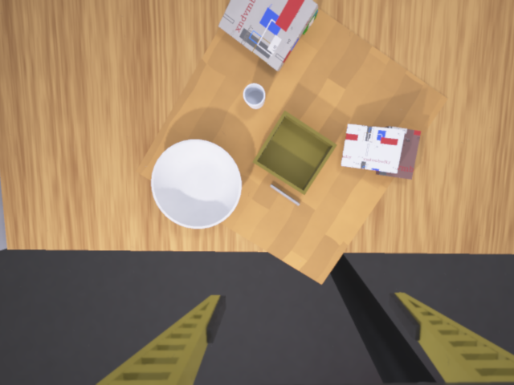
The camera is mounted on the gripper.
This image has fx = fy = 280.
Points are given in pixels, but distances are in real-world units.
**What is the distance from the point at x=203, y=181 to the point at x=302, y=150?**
approx. 6.6 inches

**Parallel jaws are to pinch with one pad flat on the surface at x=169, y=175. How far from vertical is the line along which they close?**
approx. 38°

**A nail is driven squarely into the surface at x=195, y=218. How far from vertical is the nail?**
approx. 46°

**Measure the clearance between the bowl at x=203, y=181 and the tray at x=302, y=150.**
approx. 0.9 inches

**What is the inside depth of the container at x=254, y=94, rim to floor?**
approx. 1.1 inches

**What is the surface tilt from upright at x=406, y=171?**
approx. 90°

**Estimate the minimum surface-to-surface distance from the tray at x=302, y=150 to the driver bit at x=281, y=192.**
approx. 0.6 inches

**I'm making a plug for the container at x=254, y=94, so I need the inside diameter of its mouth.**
approx. 1.1 inches

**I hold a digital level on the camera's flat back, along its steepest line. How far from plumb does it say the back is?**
approx. 82°

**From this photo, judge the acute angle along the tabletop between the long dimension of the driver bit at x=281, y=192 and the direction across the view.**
approx. 34°

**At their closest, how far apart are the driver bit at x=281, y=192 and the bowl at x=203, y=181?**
approx. 2.0 inches

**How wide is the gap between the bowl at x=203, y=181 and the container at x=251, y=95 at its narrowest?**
approx. 3.0 inches

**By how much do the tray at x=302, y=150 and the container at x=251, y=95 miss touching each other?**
approx. 1.3 inches

